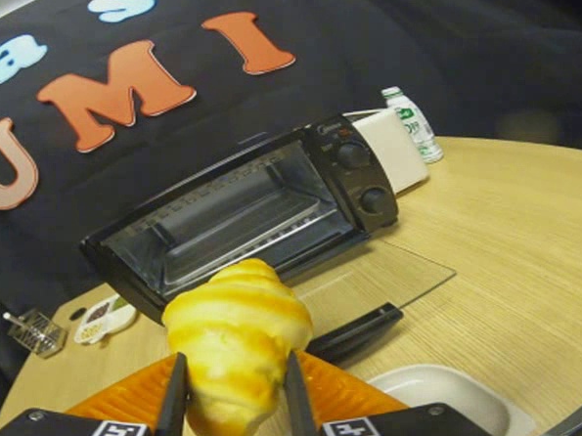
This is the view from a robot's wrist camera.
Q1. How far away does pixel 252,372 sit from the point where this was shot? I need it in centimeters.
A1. 11.3 cm

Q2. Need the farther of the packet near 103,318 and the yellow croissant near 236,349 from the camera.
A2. the packet

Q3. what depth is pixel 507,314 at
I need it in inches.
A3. 8.3 in

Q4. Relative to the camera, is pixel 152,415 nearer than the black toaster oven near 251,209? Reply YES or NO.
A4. YES

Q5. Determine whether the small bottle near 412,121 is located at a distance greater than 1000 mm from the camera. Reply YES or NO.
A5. NO

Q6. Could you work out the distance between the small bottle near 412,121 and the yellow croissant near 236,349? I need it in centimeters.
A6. 59.7 cm

